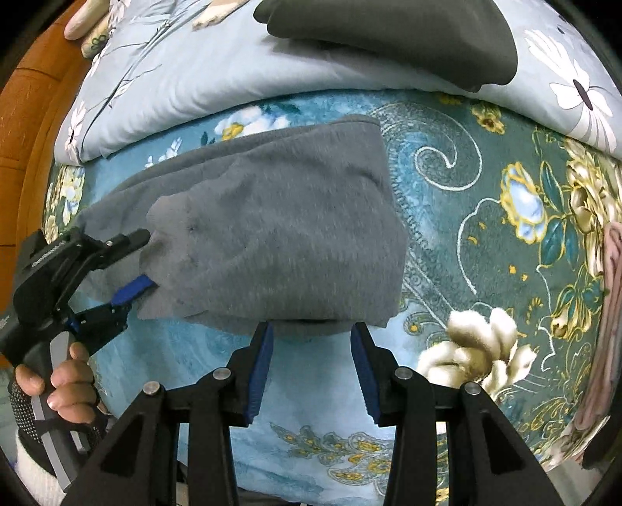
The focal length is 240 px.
Length of the straight line joining the pale blue floral duvet at pixel (186,78) and the surface at (397,174) in centimeters? Just the number. 27.8
I'd like the distance from the camera to the surface at (366,236). (Unit: centimeters) Just the number. 18.1
What's the depth to the pale blue floral duvet at pixel (186,78) in centimeters? Just the number. 19.9
Give me the range from the camera to the surface at (397,174). (Unit: centimeters) Just the number. 19.6
Who is nearer to the camera, the surface at (229,338) or the surface at (367,85)? surface at (367,85)
For this image, determine the depth of the surface at (468,123). (Unit: centimeters) Just the number. 17.3
how far away is the surface at (433,105) from the camera in this shot
(Unit: centimeters) Just the number. 18.1
Tell me the distance from the camera to the surface at (381,383). (Unit: centimeters) Just the number. 7.5
